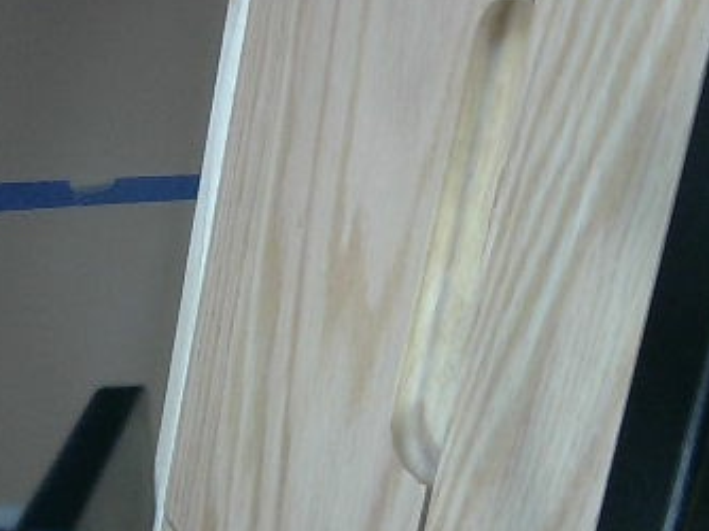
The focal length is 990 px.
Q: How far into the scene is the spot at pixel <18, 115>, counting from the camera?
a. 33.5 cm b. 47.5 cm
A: a. 33.5 cm
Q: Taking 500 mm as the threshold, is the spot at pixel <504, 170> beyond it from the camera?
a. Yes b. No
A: b. No
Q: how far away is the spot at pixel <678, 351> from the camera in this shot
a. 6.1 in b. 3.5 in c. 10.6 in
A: a. 6.1 in
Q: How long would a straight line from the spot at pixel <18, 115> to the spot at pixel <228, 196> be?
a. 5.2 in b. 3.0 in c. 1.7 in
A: b. 3.0 in
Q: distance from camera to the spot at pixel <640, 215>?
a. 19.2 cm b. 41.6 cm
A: a. 19.2 cm
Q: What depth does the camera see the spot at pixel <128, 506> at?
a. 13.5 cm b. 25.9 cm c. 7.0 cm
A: a. 13.5 cm
